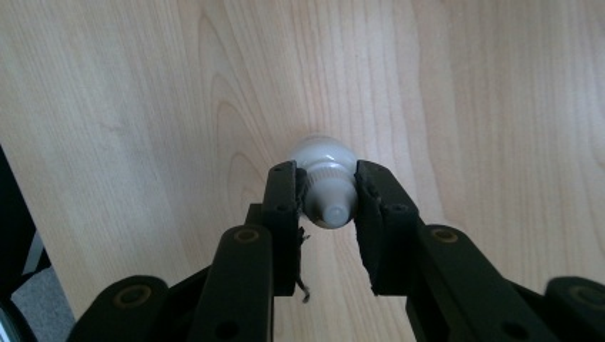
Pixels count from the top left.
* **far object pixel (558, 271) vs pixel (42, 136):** Pixel (558, 271)
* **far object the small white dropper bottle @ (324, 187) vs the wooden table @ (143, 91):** The wooden table
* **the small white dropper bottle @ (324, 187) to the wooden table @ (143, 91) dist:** 126 mm
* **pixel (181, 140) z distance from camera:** 175 mm
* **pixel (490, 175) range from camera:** 188 mm
